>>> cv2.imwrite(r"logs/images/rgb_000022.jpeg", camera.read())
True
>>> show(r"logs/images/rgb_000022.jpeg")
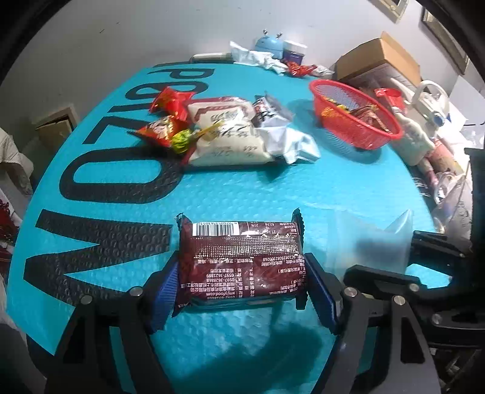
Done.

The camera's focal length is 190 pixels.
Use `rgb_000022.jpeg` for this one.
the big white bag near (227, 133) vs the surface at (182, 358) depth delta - 6.3 centimetres.
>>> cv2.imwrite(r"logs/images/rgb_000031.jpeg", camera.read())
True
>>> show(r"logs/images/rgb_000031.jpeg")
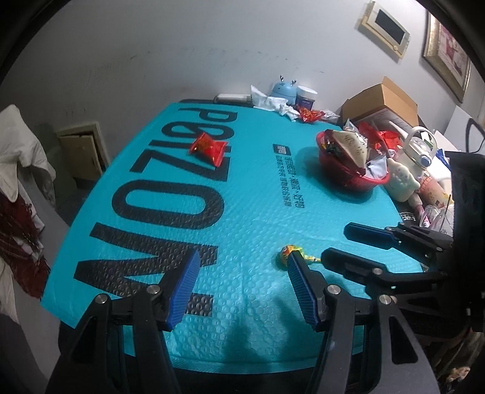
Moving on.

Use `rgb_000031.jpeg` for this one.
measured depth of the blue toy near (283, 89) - 51.0 centimetres.
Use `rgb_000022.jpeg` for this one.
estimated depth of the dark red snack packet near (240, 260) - 9.5 centimetres.
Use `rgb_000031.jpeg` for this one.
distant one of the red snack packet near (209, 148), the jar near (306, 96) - The jar.
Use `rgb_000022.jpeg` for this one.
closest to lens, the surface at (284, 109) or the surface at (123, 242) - The surface at (123, 242).
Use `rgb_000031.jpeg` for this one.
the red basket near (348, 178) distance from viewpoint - 29.4 centimetres.
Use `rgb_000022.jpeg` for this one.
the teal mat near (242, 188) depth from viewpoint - 17.7 centimetres.
